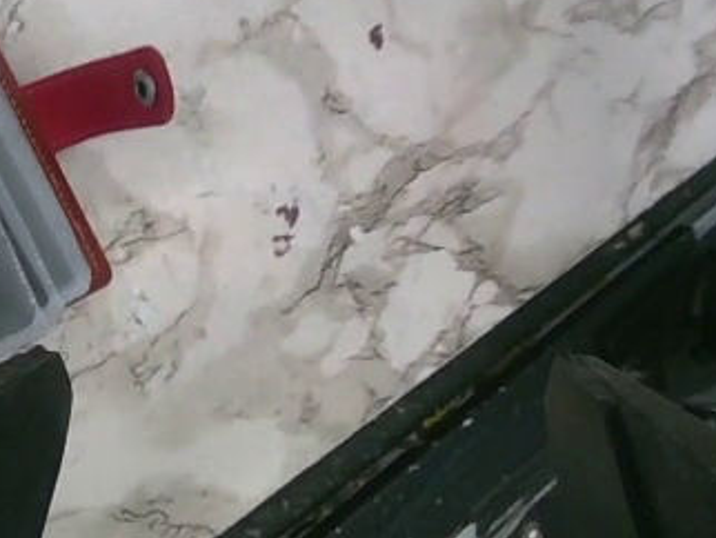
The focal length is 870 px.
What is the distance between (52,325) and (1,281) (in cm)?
1.9

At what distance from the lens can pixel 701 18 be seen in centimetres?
49.3

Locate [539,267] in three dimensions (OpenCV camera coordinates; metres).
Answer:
(0.086, -0.001, 0.416)

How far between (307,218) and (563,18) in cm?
17.7

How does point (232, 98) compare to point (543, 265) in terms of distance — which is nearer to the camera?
point (232, 98)

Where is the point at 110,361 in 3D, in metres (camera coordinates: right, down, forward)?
(-0.079, 0.029, 0.277)

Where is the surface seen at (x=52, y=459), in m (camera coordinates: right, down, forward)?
(-0.050, 0.031, 0.142)

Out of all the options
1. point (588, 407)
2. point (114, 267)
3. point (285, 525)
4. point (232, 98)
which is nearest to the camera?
point (588, 407)

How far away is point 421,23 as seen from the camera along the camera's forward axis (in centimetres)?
35.2

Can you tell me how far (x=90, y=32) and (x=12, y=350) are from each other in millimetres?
98

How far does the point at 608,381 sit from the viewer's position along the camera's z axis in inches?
4.97

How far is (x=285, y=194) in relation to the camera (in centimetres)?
31.6

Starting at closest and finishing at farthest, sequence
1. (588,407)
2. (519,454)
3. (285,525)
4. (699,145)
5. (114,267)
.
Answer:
(588,407) < (114,267) < (285,525) < (519,454) < (699,145)

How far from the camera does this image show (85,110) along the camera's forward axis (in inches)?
9.56

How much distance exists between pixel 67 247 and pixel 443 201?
0.568 ft

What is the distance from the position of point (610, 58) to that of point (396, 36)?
0.485 ft

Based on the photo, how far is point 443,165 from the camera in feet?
1.206

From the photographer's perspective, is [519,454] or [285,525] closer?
[285,525]

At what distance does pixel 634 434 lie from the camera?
4.35 inches

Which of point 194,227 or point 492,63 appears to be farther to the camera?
point 492,63

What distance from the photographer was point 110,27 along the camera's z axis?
0.875ft

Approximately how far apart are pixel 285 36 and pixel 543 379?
21.3 cm

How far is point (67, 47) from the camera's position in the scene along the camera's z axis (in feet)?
0.848
